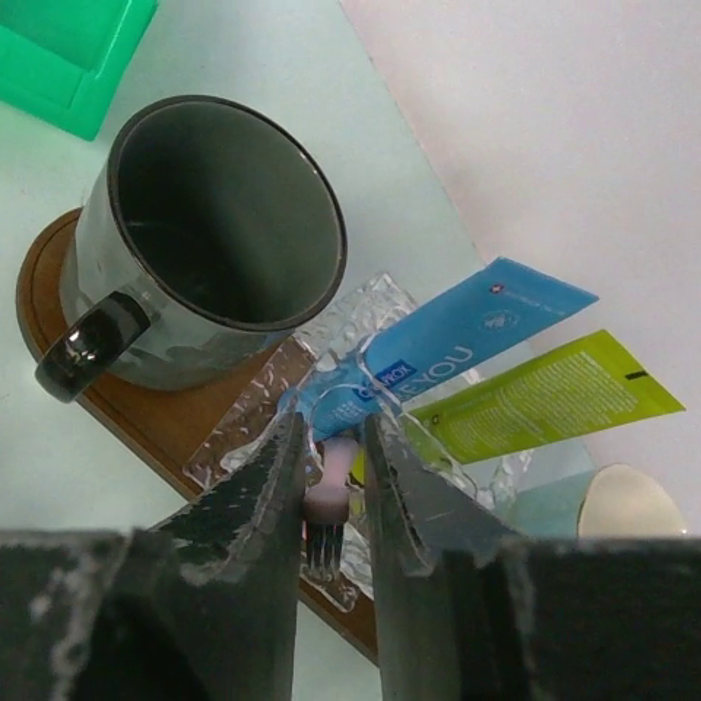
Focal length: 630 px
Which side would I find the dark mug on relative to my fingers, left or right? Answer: left
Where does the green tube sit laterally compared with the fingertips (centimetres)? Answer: 8.6 to the right
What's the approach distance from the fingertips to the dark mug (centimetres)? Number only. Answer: 13.3
